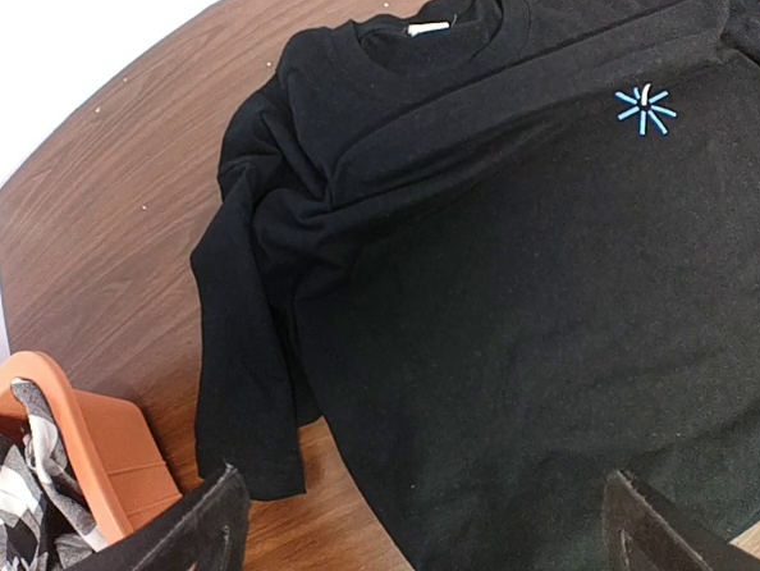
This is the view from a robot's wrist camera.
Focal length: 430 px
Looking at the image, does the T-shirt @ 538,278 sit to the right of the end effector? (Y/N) Y.
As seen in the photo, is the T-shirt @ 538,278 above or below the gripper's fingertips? Above.
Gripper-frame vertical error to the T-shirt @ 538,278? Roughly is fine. 2 cm down.
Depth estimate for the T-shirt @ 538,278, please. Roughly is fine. 26 cm.
